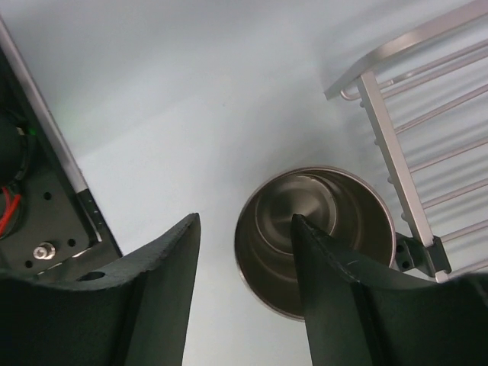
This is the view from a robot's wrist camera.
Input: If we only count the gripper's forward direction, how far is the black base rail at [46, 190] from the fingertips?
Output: Looks like 60 mm.
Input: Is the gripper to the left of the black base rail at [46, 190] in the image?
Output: No
